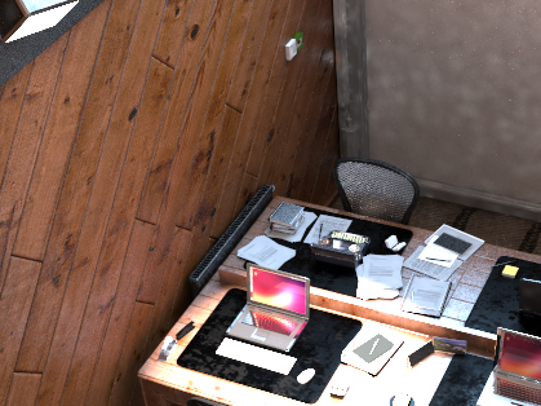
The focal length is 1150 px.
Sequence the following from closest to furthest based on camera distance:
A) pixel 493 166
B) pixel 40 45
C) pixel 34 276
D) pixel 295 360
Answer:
1. pixel 40 45
2. pixel 34 276
3. pixel 295 360
4. pixel 493 166

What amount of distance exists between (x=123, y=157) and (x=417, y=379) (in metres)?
1.91

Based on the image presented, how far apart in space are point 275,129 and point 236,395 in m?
2.08

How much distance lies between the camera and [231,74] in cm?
672

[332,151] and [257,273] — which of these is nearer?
[257,273]

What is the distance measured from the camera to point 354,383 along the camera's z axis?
599cm

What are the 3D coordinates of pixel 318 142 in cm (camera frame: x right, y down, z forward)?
(34, -42, 814)

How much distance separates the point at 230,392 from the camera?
6007 mm

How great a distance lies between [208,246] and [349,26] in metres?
2.00

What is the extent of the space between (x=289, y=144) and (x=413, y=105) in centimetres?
103

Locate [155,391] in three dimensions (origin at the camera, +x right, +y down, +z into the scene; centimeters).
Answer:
(-63, 102, 619)

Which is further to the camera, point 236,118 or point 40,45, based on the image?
point 236,118

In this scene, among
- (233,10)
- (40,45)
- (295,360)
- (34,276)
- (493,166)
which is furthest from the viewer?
(493,166)

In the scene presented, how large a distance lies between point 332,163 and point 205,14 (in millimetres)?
2440

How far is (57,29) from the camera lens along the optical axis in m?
5.04

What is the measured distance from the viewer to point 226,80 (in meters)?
6.68

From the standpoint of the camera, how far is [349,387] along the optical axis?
5959 mm

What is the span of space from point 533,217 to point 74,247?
12.5 feet

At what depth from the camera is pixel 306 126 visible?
788cm

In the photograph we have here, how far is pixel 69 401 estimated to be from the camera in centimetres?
582

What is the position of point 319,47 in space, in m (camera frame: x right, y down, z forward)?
(0.33, -1.04, 7.81)

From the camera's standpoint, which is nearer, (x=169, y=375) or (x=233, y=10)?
(x=169, y=375)

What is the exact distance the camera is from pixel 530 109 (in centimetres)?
771
